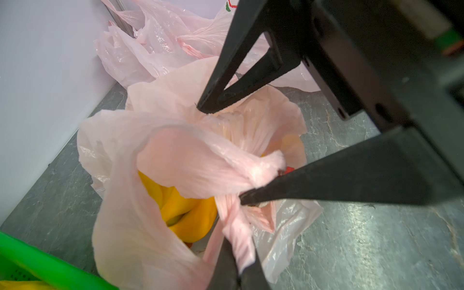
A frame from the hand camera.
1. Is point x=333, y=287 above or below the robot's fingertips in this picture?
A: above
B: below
B: below
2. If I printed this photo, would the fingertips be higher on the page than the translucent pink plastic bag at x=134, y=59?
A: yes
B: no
B: no
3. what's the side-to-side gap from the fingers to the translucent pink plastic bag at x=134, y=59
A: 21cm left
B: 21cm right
A: 21cm left
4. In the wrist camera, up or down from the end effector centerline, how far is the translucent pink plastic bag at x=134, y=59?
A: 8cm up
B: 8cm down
A: 8cm up
